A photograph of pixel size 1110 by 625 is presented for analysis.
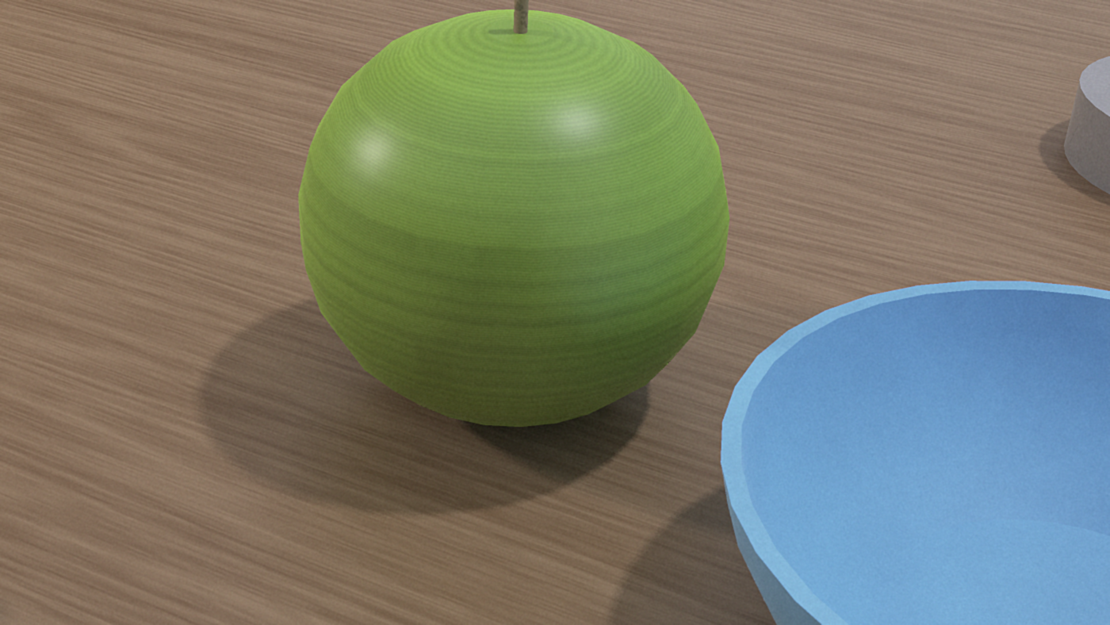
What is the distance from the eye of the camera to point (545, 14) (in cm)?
28.2

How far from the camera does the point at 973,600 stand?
25.2cm

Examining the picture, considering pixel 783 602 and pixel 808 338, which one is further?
pixel 808 338

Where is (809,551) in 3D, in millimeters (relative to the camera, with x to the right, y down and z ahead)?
(41, 39, 248)

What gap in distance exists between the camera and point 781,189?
38.6 cm

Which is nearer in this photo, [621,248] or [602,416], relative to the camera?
[621,248]

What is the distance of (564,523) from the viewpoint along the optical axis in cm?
27.1

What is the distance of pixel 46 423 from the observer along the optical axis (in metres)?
0.290

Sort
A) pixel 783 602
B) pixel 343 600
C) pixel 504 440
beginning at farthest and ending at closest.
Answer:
pixel 504 440
pixel 343 600
pixel 783 602

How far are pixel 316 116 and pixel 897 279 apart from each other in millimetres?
161

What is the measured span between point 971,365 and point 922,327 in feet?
0.041

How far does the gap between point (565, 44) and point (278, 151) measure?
0.144 metres

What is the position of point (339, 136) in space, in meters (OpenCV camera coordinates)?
(-0.037, -0.030, 0.266)

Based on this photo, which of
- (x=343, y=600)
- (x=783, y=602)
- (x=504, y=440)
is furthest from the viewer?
(x=504, y=440)

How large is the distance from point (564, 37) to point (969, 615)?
11.9 cm

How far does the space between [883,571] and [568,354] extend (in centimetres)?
6.4

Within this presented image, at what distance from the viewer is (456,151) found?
25.2 cm

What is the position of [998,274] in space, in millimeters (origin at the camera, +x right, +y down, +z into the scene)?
(102, -9, 353)

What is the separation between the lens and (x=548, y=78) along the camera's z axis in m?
0.258

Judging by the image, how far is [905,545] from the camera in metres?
0.263

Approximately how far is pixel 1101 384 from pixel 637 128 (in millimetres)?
96

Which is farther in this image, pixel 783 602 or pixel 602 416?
pixel 602 416

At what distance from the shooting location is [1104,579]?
0.847 feet
